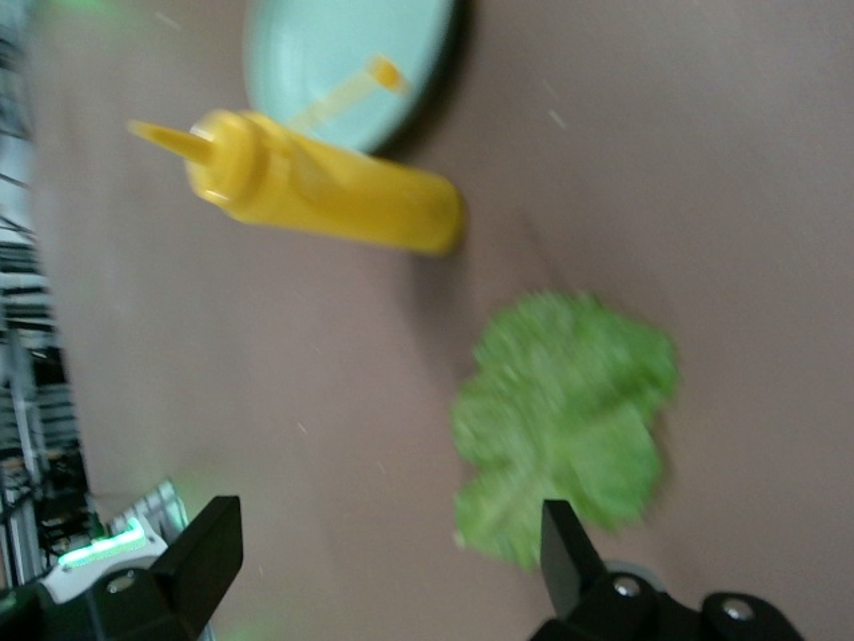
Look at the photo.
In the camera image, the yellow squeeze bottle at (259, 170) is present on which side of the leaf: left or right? Left.
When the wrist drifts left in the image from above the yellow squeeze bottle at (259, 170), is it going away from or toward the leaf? Away from.
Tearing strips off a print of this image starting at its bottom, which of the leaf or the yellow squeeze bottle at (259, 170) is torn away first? The leaf.
